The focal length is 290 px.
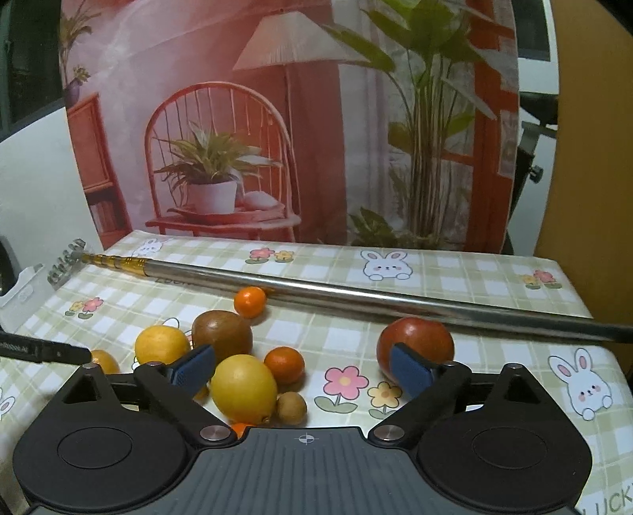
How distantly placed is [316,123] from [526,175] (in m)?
0.640

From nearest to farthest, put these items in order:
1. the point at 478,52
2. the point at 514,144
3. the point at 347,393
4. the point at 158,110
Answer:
the point at 347,393 < the point at 478,52 < the point at 514,144 < the point at 158,110

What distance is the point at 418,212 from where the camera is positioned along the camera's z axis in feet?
2.026

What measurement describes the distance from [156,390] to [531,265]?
0.530 meters

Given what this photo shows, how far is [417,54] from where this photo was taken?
16.81 inches

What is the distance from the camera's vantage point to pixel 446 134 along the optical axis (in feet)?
1.660

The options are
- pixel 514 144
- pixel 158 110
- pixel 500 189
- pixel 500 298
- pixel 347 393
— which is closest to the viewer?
pixel 347 393

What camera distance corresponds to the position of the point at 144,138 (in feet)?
2.099

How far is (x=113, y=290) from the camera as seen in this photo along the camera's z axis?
0.430 m

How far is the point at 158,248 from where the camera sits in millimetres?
552

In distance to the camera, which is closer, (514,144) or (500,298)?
(500,298)

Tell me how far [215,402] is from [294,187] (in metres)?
0.533

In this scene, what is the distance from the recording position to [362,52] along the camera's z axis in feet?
1.484

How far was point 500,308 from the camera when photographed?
0.279m

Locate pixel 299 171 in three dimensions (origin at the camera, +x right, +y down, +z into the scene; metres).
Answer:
(-0.012, -0.235, 0.633)

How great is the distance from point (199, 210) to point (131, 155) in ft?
0.871

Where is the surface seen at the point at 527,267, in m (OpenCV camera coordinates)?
(0.362, -0.016, 0.385)

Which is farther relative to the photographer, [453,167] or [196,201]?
[196,201]

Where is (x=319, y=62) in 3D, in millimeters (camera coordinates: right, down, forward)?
(29, -429, 481)

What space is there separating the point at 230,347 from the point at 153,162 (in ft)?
2.143

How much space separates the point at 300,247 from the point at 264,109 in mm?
323

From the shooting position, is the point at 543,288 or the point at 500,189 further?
the point at 500,189

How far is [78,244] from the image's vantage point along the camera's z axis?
1.945 feet
